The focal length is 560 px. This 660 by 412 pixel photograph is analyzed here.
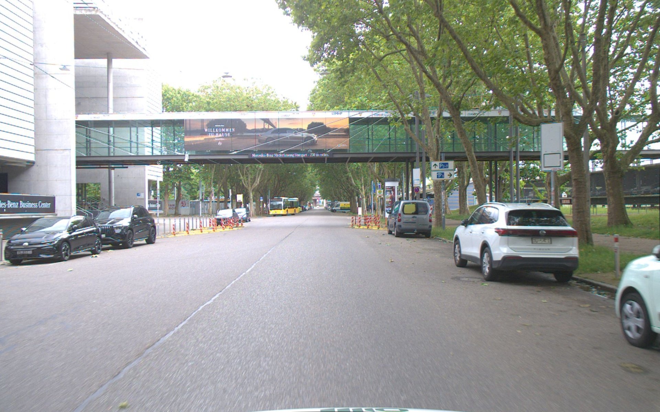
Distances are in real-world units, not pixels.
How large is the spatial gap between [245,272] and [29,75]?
2543cm

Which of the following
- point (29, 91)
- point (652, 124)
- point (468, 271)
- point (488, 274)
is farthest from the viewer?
point (29, 91)

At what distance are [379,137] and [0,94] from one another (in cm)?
2374

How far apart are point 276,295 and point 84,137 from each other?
3486 centimetres

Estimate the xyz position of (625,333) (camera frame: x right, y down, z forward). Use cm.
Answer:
(360, 154, 688)

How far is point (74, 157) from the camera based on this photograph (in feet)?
114

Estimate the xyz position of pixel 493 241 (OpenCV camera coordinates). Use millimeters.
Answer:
(3318, 771, 11677)

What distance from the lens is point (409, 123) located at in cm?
3373

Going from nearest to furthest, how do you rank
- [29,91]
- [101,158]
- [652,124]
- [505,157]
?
[652,124], [29,91], [101,158], [505,157]

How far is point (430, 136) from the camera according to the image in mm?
33682

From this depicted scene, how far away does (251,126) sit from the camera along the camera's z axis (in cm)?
4037

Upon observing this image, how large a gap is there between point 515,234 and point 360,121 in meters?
29.9

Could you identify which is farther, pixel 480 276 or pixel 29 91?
pixel 29 91

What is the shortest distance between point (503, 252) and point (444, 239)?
14446 millimetres

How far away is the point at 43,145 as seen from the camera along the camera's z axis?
34.5 meters

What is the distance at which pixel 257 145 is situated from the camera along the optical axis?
40401 mm

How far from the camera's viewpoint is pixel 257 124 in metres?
40.4

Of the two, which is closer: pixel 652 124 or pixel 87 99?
pixel 652 124

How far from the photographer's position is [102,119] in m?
40.1

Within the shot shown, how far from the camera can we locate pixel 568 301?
9.40 meters

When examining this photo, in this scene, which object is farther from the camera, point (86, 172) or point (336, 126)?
point (86, 172)

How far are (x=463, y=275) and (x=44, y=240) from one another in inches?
521

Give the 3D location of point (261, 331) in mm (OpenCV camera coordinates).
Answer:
(-928, 1538, 6967)
